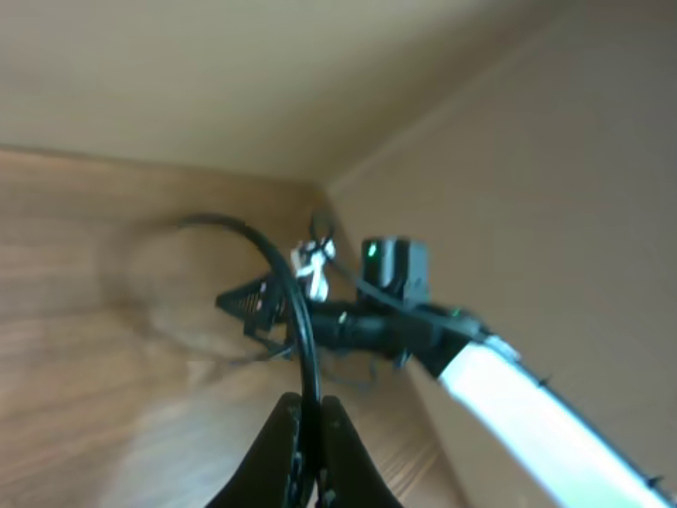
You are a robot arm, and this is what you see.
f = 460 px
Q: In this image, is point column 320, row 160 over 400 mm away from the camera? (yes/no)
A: yes
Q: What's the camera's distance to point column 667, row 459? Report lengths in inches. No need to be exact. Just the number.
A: 29
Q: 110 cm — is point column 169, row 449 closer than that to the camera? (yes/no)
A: yes
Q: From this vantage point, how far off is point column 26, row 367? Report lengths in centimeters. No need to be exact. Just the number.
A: 46
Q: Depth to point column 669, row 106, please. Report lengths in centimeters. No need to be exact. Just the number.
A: 74
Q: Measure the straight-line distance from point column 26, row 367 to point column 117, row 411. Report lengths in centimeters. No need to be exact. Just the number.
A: 11
